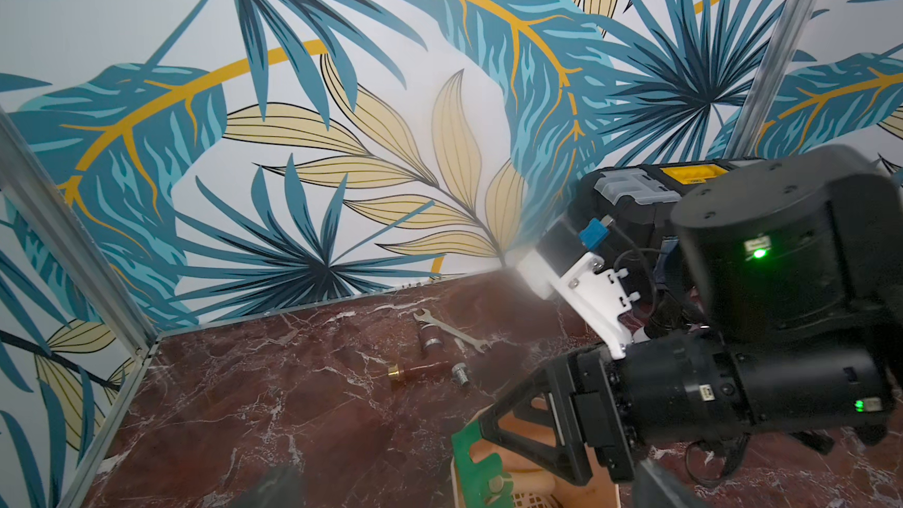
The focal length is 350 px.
What lateral offset separates the dk-green rake from the gripper's fingertips in centimeters? Leave out the unit. Positive means right.
+1.0
What distance separates the dk-green rake from the camera in centimeters? Leave out the unit.
28.8
